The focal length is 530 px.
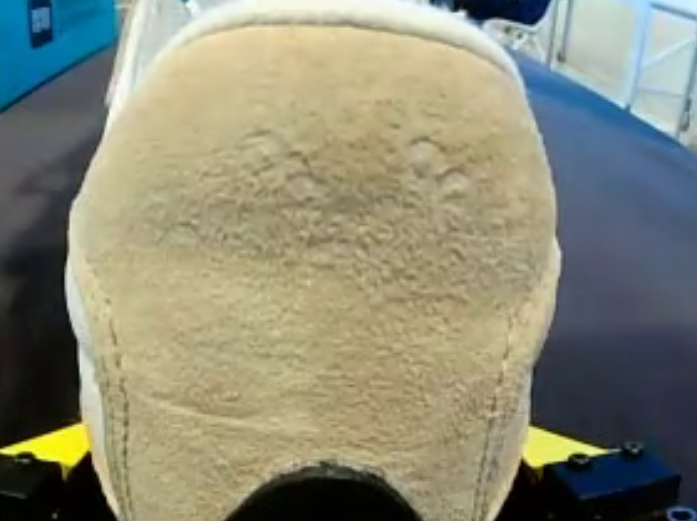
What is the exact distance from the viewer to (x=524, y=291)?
0.063m

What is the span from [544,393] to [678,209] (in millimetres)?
225

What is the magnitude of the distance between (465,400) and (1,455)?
2.96 inches

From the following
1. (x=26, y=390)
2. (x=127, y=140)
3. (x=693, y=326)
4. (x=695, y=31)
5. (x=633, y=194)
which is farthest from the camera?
(x=695, y=31)

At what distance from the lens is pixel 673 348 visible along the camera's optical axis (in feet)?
0.608

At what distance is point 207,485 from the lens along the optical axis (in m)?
0.061

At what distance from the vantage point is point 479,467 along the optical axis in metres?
0.067

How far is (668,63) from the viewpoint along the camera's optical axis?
2.818 metres

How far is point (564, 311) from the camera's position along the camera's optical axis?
0.204 m

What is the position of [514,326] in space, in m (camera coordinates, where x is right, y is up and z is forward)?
(0.021, -0.008, 0.063)

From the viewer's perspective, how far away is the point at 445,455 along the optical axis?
0.212ft

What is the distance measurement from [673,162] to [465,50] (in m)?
0.436

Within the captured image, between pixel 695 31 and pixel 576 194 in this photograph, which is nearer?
pixel 576 194

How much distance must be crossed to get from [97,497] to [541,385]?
141 millimetres

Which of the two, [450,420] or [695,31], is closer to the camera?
[450,420]

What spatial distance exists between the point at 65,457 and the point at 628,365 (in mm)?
184

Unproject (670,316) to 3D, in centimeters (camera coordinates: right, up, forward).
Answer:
(14.6, -2.7, 20.4)

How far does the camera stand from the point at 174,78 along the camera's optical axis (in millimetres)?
52

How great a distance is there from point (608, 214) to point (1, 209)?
345 millimetres

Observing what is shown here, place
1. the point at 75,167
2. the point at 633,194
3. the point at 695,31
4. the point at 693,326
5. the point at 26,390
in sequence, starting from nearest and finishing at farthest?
1. the point at 26,390
2. the point at 693,326
3. the point at 75,167
4. the point at 633,194
5. the point at 695,31

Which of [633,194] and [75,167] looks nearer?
[75,167]

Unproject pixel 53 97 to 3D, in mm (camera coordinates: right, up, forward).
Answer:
(-272, 148, 414)

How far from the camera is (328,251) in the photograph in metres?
0.056
